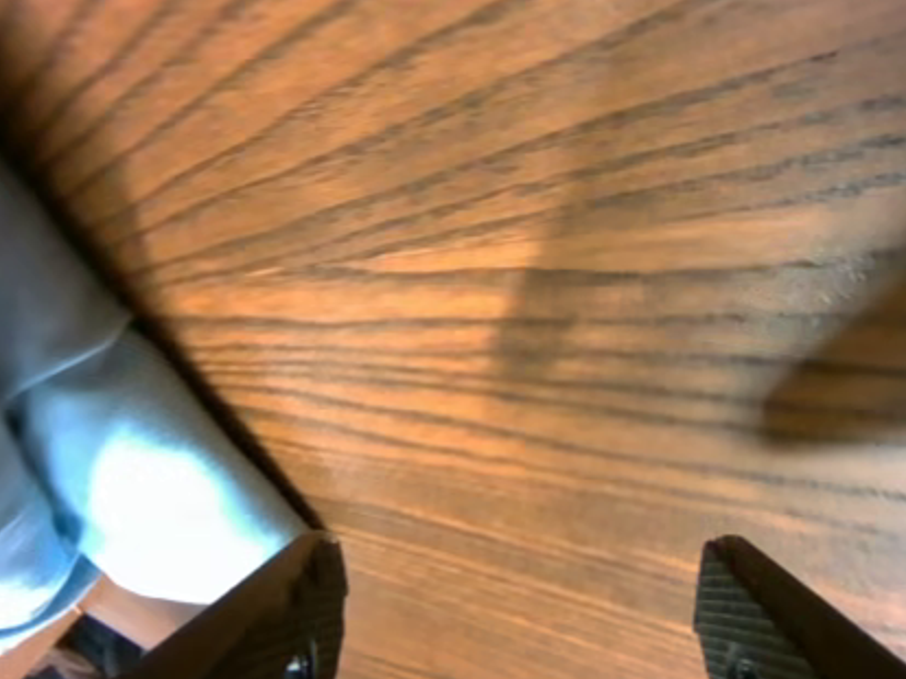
If I wanted my jaws lined up with the grey fabric garment at pixel <31, 458>, how far would I slide sideways?
Answer:
0.13 m left
From the fingertips, how far forward (along the gripper axis) is the grey fabric garment at pixel <31, 458>?
Answer:
approx. 0.08 m
